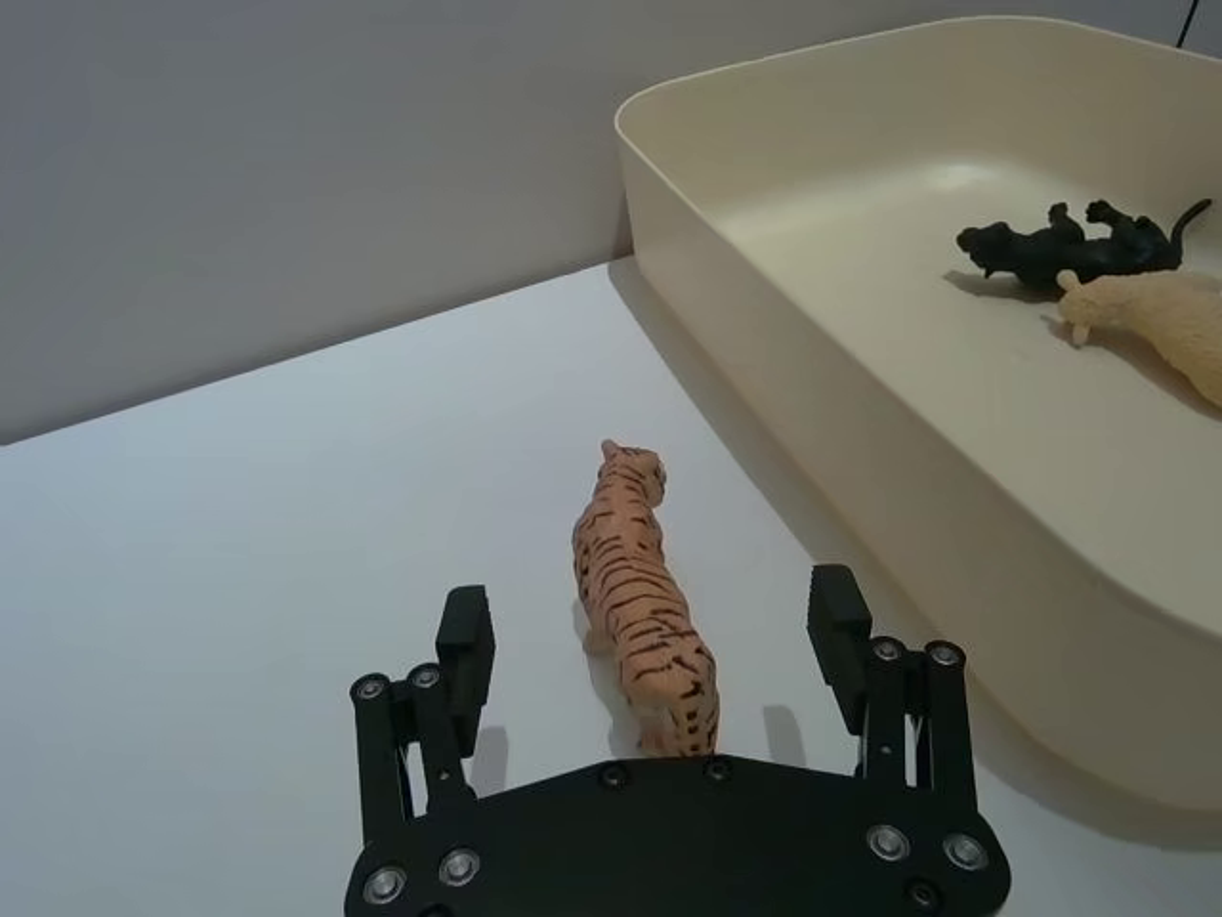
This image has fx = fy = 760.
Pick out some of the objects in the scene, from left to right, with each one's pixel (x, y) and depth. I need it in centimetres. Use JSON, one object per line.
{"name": "tan animal figurine", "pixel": [636, 614], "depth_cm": 17.9}
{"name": "beige plastic bin", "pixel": [1054, 509], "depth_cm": 24.8}
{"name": "black panther figurine", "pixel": [1133, 245], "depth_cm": 31.6}
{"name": "tan animal figurine", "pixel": [1179, 316], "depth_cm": 27.7}

